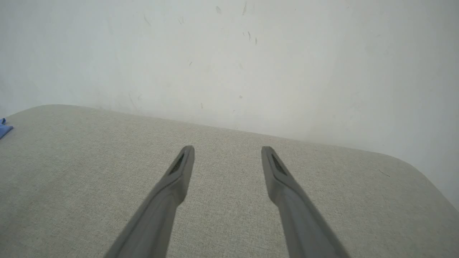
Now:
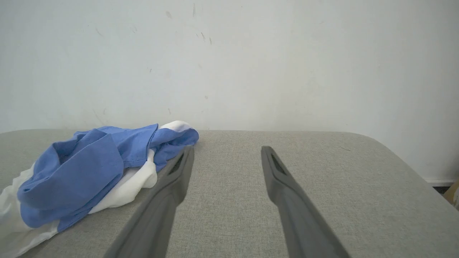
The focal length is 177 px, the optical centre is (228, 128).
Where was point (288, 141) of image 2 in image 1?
[324, 156]
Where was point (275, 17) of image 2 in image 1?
[329, 24]
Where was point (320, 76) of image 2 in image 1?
[365, 92]
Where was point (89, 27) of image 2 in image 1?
[138, 14]
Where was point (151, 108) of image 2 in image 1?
[184, 100]
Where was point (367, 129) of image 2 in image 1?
[404, 153]
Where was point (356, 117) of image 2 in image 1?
[395, 139]
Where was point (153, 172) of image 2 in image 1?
hidden
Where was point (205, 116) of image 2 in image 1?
[236, 115]
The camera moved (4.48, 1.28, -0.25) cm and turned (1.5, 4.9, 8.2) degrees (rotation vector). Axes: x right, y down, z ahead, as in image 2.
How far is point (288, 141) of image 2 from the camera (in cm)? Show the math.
In image 1: (324, 156)
Lens distortion: small
Corrected for the turn = (324, 156) rotated by (-1.5, -4.9, -8.2) degrees = (309, 147)
Shift in x = 309 - 288 = 21 px
Pixels from centre = 309 - 228 = 81 px
Depth = (focal length * move right - pixels from centre * move ahead) / shift = (177 * 4.48 - 81 * (-0.25)) / 21 = (792.96 - (-20.25)) / 21 = 813.21 / 21 = 38.7 cm
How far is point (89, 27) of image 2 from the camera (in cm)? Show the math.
In image 1: (138, 14)
Lens distortion: too large to triangulate
Estimated depth ≈ 45.5 cm
